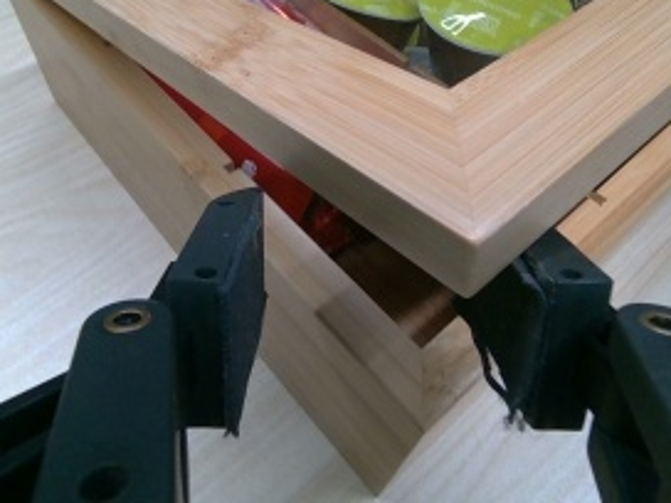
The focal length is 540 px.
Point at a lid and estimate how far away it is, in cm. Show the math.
Location: (492, 3)
Opposite edges: (420, 7), (571, 7)
Span in the image = 571 - 420 = 151 px
True span ≈ 5.3 cm
Distance from the camera = focal length · true span / span in the image = 540 · 5.3 / 151 = 19.0 cm
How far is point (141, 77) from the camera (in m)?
0.167
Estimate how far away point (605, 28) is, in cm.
10.6
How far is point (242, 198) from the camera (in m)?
0.099
